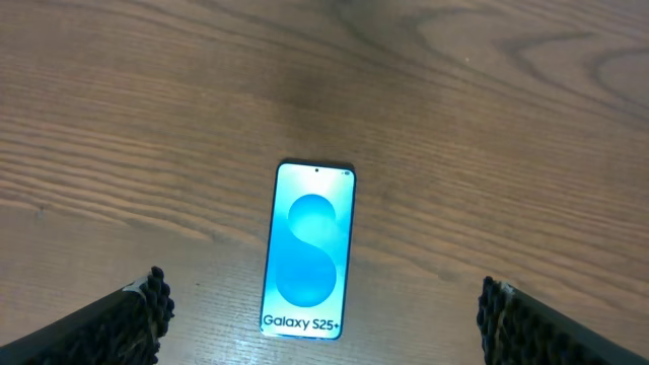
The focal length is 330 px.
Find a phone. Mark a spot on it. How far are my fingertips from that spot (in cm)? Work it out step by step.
Where the fingertips would meet: at (323, 299), depth: about 9.5 cm
Phone: at (311, 217), depth: about 30.7 cm
Forward = object depth - fingertip depth = 30.7 - 9.5 = 21.2 cm
Right of the fingertips: about -1.3 cm
Down from the fingertips: about -0.2 cm
Distance = sqrt(forward^2 + right^2 + down^2) = sqrt(21.2^2 + (-1.3)^2 + (-0.2)^2) = 21.2 cm
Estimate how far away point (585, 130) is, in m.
0.344
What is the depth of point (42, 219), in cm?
30.0
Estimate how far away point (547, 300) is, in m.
0.324
